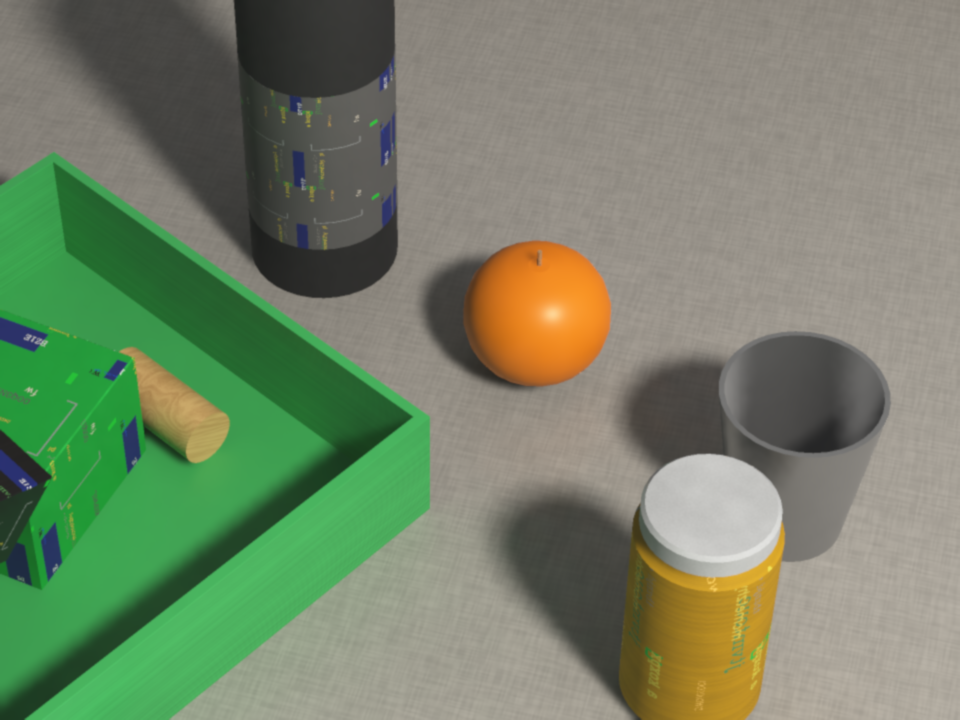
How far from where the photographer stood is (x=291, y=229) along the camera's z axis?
4.769 ft

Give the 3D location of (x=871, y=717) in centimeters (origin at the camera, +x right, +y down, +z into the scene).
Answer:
(20.0, 18.2, 129.0)

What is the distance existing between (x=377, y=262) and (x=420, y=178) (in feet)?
0.310

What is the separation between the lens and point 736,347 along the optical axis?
1.468 meters

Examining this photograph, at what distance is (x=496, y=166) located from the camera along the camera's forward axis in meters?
1.572

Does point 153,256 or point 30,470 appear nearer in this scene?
point 30,470

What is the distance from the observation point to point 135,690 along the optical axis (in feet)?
4.076

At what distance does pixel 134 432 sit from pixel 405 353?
17.2 cm

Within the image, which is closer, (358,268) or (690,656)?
(690,656)

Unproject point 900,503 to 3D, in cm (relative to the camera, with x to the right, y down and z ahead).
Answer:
(23.1, 7.9, 138.8)

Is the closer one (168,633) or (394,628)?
(168,633)

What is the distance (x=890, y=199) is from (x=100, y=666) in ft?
1.988

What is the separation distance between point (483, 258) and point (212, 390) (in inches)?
7.50

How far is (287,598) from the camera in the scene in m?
1.311

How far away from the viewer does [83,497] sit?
1.345 meters

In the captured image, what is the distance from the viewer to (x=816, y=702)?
1.296m

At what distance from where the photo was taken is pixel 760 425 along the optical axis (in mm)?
1370

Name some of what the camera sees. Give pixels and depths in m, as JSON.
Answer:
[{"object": "jar", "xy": [700, 590], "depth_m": 1.187}]
